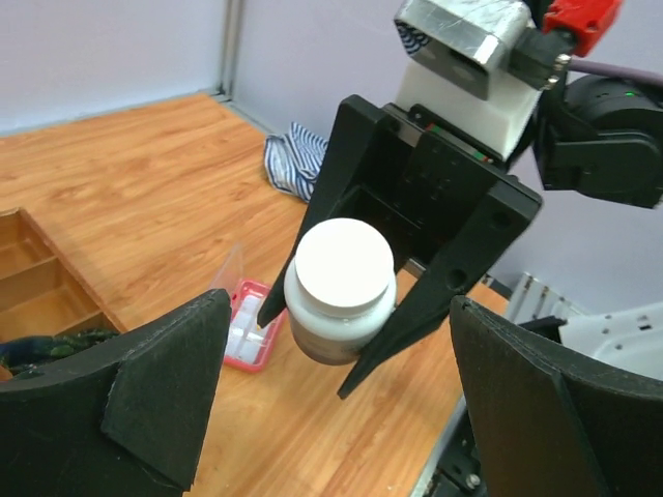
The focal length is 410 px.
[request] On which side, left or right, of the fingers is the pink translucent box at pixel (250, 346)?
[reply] Hmm, left.
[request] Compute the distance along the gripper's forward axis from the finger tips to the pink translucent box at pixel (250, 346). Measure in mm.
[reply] Around 124 millimetres to go.
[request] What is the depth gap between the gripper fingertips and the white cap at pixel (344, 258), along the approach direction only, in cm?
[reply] Close to 1.9 centimetres.
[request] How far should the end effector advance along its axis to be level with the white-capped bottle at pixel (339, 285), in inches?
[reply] 0.3 inches ahead.
